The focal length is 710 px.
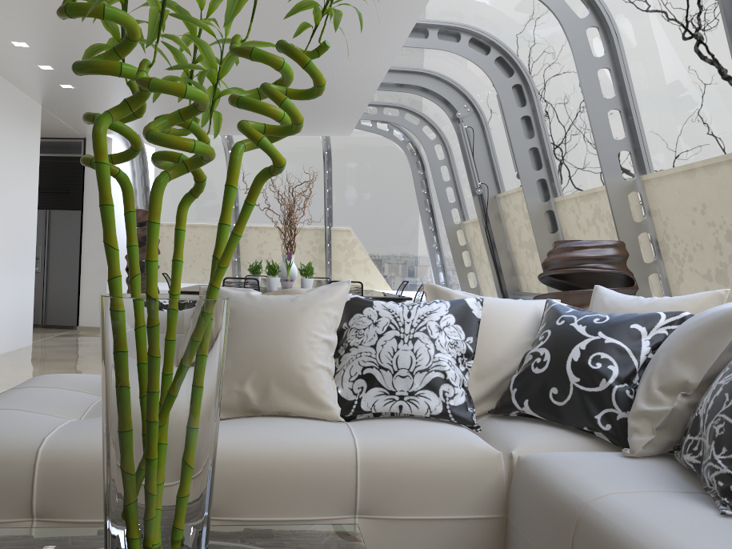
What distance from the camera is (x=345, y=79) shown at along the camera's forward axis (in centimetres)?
699

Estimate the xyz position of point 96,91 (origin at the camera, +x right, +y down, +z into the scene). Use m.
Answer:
(-2.98, -2.02, 7.79)

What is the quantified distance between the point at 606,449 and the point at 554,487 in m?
0.45

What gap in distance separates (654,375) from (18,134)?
7.63m

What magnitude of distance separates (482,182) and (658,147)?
3.23m

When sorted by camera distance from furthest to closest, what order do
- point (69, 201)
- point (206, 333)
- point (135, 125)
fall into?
point (69, 201), point (135, 125), point (206, 333)

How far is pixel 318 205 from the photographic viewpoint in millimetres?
11436

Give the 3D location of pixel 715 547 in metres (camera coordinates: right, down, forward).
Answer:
(0.68, 0.53, 1.39)

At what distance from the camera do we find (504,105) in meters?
6.44

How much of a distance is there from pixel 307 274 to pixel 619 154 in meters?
4.20

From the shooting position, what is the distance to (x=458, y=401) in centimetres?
245

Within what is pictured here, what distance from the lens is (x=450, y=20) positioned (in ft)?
20.5

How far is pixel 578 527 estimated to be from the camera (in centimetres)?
171

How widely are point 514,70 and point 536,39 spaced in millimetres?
571

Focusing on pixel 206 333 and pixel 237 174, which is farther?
pixel 237 174

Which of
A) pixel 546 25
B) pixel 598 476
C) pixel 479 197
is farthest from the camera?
pixel 479 197

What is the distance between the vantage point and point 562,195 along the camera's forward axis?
6428mm

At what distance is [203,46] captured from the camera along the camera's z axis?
1258 mm

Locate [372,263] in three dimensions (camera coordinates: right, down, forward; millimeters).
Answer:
(104, -176, 11537)

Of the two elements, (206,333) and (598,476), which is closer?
(206,333)

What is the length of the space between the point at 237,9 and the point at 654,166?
423 cm

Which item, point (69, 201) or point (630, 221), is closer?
point (630, 221)

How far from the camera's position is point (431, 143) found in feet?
31.1
